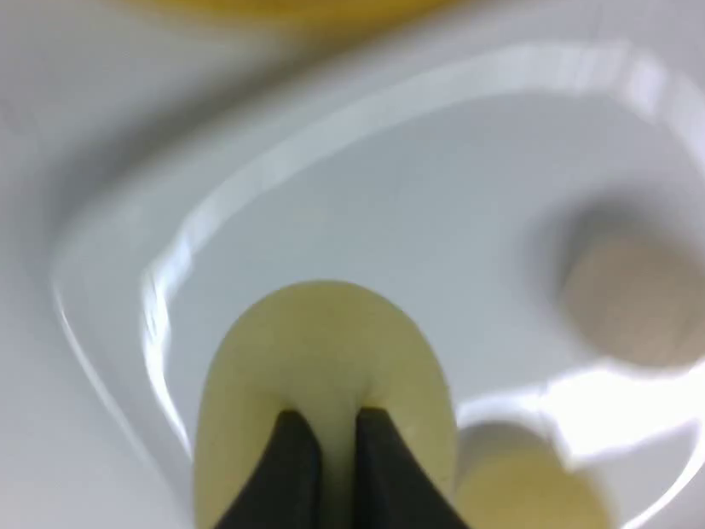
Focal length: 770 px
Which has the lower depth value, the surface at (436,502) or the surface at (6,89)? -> the surface at (436,502)
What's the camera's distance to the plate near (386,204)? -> 10.5 inches
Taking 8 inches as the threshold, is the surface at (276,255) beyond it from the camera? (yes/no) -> yes
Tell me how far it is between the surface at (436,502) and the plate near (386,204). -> 7.3 inches
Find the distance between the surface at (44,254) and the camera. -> 10.2 inches
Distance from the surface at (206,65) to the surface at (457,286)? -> 4.6 inches
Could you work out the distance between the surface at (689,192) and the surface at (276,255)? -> 5.8 inches
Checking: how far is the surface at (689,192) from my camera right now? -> 11.1 inches
